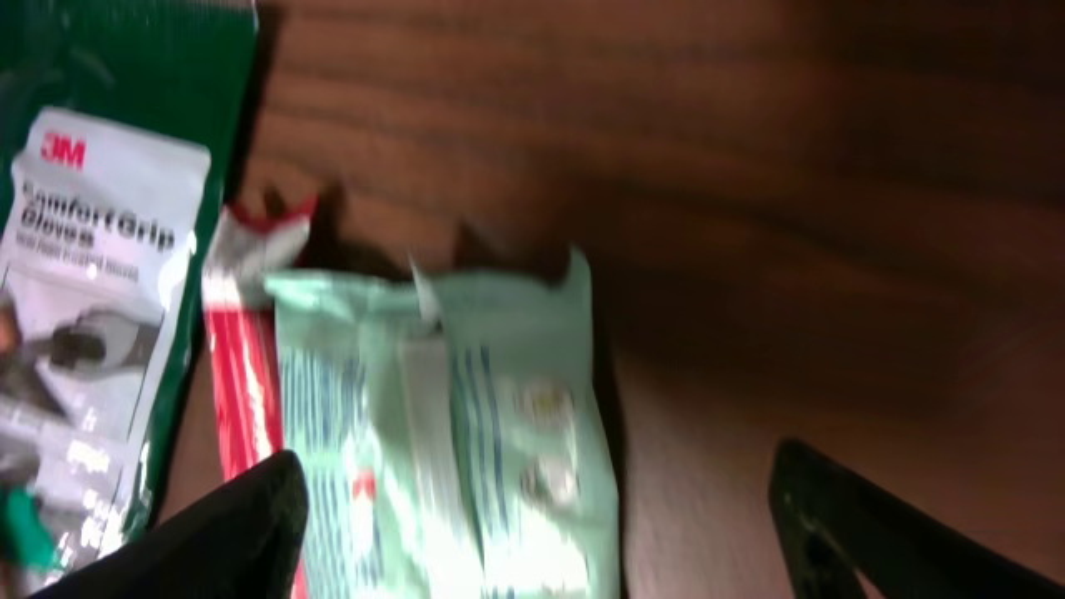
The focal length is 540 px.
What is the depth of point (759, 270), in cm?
12.5
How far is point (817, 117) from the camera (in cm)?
12.2
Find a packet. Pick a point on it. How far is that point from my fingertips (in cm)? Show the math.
Where the fingertips would meet: pixel (526, 495), depth ≈ 9.5 cm
Packet: pixel (445, 438), depth ≈ 11.4 cm
Forward = object depth − fingertip depth = 11.4 − 9.5 = 1.9 cm
Right of the fingertips ≈ -1.7 cm
Down from the fingertips ≈ -0.5 cm
Straight-line distance = √(forward² + right² + down²) = √(1.9² + (-1.7)² + (-0.5)²) = 2.6 cm
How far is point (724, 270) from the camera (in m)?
0.127
